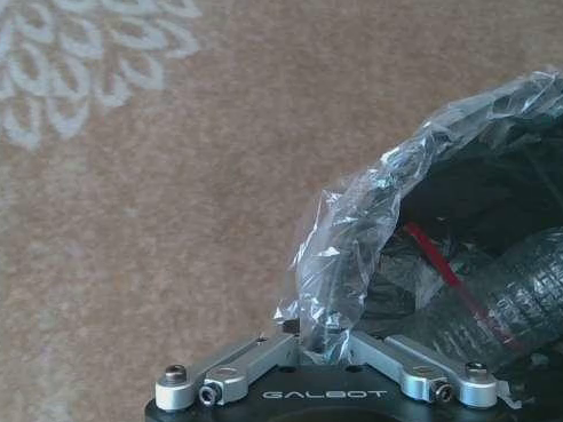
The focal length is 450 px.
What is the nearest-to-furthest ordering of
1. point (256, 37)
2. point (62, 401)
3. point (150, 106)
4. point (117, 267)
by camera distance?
point (62, 401) < point (117, 267) < point (150, 106) < point (256, 37)

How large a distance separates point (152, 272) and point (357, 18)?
1.196ft

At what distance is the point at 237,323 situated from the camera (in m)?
0.406

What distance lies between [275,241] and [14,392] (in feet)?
0.837

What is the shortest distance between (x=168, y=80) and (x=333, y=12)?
207mm

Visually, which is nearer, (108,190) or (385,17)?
(108,190)

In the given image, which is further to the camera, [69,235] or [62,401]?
[69,235]

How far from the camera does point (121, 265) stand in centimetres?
41.1

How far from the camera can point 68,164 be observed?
0.432 meters

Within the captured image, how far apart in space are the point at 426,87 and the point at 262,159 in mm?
209

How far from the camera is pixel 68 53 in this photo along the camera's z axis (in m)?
0.463

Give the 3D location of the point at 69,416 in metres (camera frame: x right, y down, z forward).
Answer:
(-0.175, 0.170, 0.364)

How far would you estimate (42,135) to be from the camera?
436 mm

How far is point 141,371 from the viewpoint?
1.253ft

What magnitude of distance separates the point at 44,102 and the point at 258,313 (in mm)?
294

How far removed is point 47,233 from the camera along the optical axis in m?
0.411

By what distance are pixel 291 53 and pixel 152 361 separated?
0.346 metres

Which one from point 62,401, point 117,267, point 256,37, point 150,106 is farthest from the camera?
point 256,37

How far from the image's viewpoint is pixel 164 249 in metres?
0.419

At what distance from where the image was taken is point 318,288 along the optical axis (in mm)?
184

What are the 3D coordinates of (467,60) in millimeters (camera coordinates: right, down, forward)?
(218, -177, 528)

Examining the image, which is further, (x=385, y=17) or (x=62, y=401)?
(x=385, y=17)

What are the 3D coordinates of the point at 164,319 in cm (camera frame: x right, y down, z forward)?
(-10.4, 9.7, 39.9)
